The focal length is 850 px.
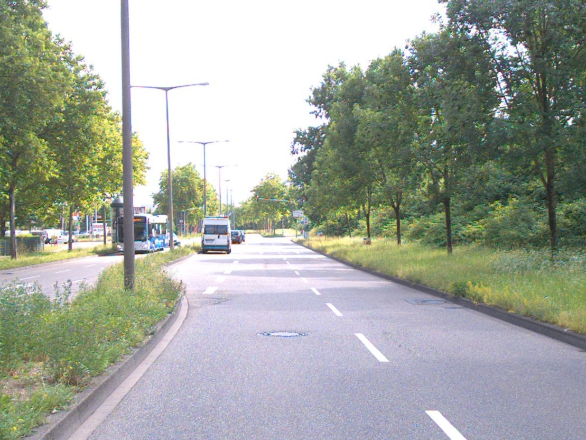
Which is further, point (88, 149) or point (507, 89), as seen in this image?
point (88, 149)

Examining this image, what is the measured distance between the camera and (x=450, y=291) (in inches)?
832

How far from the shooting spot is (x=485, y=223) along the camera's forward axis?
4043 centimetres

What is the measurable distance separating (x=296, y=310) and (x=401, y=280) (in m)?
11.2

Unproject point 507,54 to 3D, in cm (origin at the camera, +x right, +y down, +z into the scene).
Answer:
(608, -449, 2439)

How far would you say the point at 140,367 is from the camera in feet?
32.4

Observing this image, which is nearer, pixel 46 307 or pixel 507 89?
pixel 46 307

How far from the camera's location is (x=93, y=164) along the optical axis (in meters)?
54.8

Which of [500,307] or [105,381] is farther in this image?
[500,307]

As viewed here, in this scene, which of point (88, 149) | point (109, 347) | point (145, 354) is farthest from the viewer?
point (88, 149)

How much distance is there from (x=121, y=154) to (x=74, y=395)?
192 feet

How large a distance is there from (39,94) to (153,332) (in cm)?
2984

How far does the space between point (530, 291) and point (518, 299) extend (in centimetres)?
95

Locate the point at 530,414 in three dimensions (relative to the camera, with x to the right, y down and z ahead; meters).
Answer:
(2.10, 1.64, 7.53)

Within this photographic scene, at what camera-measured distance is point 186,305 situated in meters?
18.5

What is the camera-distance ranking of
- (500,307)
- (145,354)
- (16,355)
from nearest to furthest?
1. (16,355)
2. (145,354)
3. (500,307)

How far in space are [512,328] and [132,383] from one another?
782 cm

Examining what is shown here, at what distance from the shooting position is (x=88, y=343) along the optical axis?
8.65 meters

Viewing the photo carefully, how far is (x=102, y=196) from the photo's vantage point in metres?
72.3

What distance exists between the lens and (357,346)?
12080 mm

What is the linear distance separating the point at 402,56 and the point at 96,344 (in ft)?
115

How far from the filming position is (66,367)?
8543 mm

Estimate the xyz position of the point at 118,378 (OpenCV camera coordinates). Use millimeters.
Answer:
(-1767, 1521, 8566)
